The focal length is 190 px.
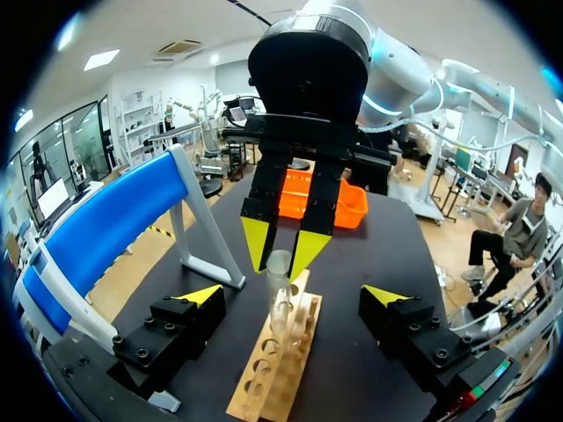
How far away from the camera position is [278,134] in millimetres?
121

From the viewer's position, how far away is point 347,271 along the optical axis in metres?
0.39

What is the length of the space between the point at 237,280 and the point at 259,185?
26.7 centimetres

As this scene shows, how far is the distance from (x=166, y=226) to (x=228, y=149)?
1.49m

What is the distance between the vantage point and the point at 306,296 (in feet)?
1.05

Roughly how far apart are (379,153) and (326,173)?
4.4 centimetres

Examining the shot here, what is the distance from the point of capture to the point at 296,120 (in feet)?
0.39

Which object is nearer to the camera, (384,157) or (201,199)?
(384,157)

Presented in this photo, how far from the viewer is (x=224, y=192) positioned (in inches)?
88.07

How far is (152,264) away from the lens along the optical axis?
1262mm

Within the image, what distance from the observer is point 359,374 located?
20.9cm

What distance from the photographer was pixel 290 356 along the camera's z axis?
231mm

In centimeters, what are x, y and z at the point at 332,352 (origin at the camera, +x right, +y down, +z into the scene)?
(7.0, 21.9, 24.6)

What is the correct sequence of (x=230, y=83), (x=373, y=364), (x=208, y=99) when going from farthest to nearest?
(x=230, y=83)
(x=208, y=99)
(x=373, y=364)

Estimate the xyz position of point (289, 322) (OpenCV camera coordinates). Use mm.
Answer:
(-1, 131, 214)

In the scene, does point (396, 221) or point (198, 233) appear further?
point (396, 221)

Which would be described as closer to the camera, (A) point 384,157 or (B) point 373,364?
(A) point 384,157

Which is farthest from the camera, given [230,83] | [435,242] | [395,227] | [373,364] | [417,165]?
[230,83]

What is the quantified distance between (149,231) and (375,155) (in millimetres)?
2161

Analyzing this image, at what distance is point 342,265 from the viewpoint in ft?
1.32

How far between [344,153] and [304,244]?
67 mm

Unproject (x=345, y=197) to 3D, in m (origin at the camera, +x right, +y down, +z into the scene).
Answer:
(0.179, -0.074, 0.593)

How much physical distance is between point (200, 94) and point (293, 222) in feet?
19.69
